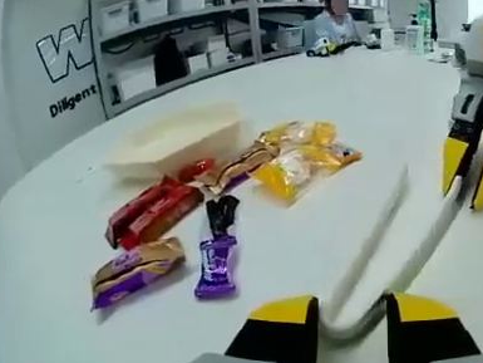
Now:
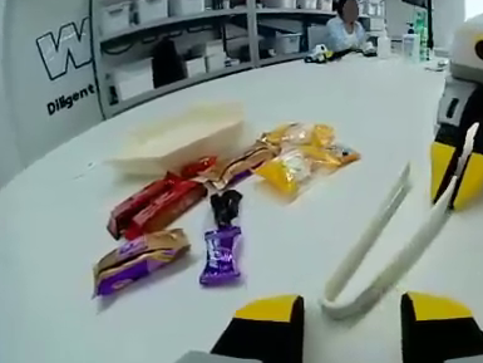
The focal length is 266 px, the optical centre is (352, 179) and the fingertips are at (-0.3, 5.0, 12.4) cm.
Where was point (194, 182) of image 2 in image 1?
[190, 187]
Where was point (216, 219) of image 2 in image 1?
[211, 228]
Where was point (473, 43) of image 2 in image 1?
out of view
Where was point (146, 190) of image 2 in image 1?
[142, 196]
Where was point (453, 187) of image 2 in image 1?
[458, 188]
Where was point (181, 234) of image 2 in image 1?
[176, 243]
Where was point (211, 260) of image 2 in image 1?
[206, 273]
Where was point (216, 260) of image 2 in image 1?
[211, 273]
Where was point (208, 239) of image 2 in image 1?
[203, 249]
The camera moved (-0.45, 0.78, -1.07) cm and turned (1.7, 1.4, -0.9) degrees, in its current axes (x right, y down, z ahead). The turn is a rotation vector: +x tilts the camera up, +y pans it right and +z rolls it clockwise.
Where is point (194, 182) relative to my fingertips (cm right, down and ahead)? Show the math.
Same point in image 1: (190, 187)
Lens distortion: too large to triangulate
Depth: about 20.7 cm
Right of the camera: about -14.1 cm
Down from the camera: about 0.3 cm
Offset = (right, down, depth) - fingertips = (-14.1, 0.3, 20.7) - (-0.3, 5.0, 12.4) = (-13.8, -4.7, 8.3) cm
Between the fingers? no
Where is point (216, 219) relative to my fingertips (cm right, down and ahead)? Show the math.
Same point in image 1: (211, 228)
Lens distortion: too large to triangulate
Depth: about 17.0 cm
Right of the camera: about -9.7 cm
Down from the camera: about 2.8 cm
Offset = (right, down, depth) - fingertips = (-9.7, 2.8, 17.0) - (-0.3, 5.0, 12.4) = (-9.4, -2.2, 4.6) cm
Between the fingers? no
